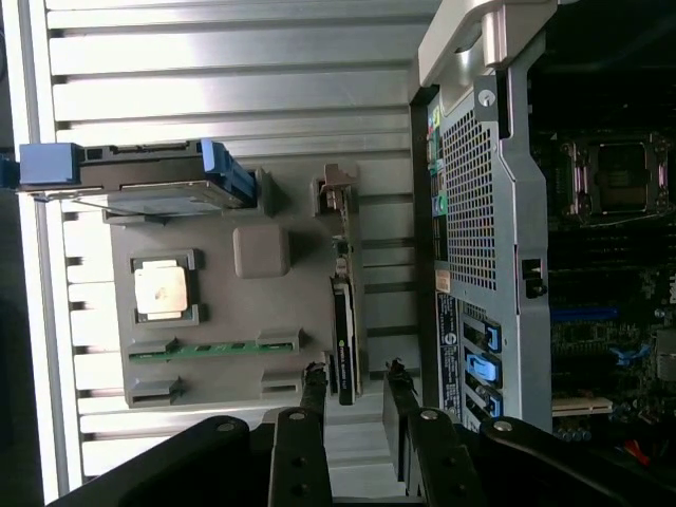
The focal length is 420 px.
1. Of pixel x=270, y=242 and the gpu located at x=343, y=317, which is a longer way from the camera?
the gpu located at x=343, y=317
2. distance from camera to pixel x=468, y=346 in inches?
about 13.4 in
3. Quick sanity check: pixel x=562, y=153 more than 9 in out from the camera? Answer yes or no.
yes
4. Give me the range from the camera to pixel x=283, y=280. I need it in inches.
about 14.5 in
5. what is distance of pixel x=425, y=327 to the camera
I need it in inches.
about 14.3 in
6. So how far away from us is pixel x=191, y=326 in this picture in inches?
about 14.4 in
